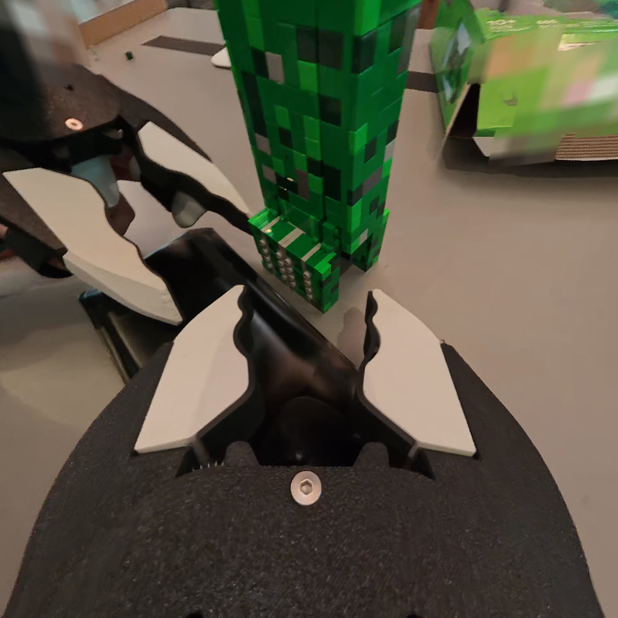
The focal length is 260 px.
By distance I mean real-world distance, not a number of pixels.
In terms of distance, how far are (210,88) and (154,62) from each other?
0.170m

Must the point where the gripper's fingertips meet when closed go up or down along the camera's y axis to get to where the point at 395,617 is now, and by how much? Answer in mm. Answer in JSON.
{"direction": "down", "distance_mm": 53}

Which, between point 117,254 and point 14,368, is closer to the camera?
point 117,254

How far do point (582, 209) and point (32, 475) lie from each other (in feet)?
1.398

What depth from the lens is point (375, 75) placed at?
0.085 metres

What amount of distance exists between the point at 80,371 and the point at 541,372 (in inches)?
11.68

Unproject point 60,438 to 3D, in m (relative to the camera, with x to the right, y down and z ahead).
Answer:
(-0.151, 0.079, 0.158)

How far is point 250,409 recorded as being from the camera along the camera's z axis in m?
0.071

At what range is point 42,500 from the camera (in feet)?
0.469

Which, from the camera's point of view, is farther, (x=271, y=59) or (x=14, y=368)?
(x=14, y=368)

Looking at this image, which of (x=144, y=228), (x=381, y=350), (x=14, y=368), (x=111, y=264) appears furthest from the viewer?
(x=144, y=228)

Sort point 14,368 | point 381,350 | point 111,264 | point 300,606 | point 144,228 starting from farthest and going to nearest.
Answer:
point 144,228 → point 14,368 → point 111,264 → point 381,350 → point 300,606

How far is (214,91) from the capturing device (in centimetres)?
37.1

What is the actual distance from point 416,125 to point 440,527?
1.178 feet

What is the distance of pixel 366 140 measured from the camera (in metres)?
0.101

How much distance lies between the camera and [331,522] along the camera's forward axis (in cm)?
4.5

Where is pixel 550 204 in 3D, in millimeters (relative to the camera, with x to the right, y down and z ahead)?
(203, -88, 217)

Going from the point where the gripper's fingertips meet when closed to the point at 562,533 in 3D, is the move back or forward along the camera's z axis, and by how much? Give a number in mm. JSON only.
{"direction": "back", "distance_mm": 96}

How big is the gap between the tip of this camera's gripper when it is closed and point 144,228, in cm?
19.6

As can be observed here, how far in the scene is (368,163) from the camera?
0.361ft

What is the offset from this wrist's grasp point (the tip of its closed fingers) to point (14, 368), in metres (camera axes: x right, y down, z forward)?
(-0.210, 0.052, 0.041)

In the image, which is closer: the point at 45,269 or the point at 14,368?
the point at 45,269

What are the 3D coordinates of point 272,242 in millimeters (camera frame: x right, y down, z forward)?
(-23, -41, 161)

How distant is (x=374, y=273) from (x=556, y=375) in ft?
0.410

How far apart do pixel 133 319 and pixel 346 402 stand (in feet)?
0.518

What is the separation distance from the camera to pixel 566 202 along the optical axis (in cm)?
21.7

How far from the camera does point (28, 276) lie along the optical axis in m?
0.226
